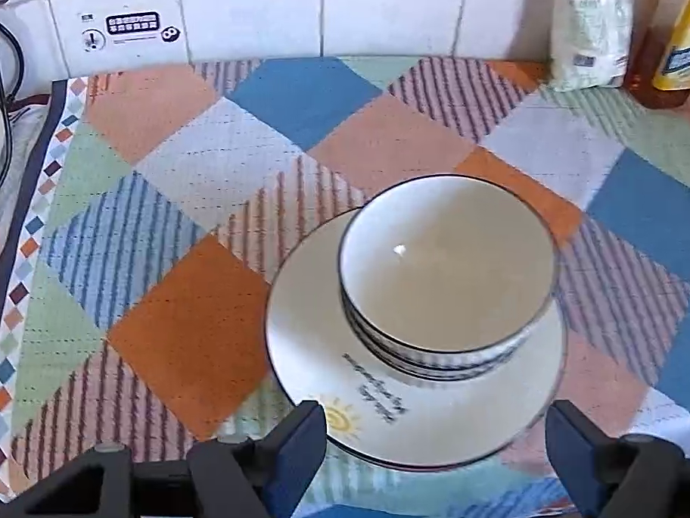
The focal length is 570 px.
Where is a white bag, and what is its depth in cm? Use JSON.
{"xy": [593, 1], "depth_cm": 53.3}
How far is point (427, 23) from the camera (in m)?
0.576
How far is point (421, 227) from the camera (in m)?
0.325
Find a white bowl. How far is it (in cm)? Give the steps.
Location: (446, 265)
Opposite edges: (351, 223), (540, 317)
Apparent size = sqrt((540 - 351)^2 + (317 - 223)^2) = 211 px
Real size ≈ 11.9 cm
Depth = focal length * real size / apparent size = 570 * 11.9 / 211 = 32.1 cm
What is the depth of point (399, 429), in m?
0.351
